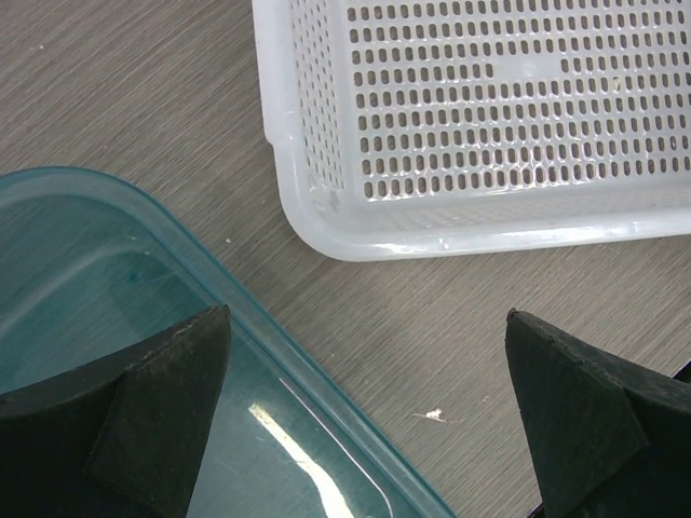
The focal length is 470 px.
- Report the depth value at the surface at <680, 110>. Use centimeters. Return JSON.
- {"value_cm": 33.3}
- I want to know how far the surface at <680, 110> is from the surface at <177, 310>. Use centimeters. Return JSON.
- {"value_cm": 39.4}
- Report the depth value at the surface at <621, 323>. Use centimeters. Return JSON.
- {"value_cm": 32.6}
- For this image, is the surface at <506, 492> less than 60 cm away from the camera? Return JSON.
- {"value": true}
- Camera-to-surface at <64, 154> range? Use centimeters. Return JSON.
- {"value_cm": 33.1}
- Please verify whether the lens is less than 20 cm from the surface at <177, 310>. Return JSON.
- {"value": false}
